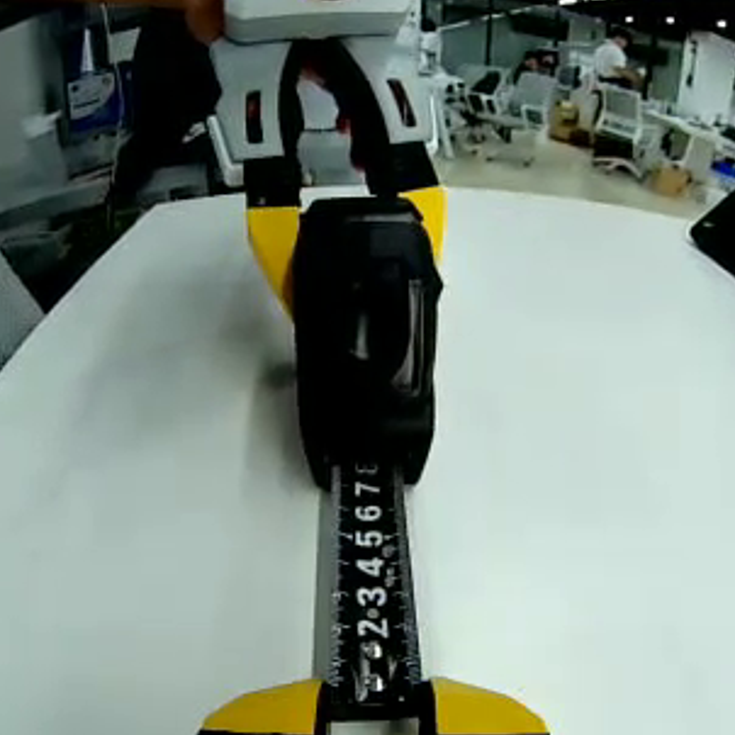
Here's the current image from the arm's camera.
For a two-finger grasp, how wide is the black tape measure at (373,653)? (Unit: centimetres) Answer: 2.1 centimetres
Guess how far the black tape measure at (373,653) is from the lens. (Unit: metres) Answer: 0.118 metres
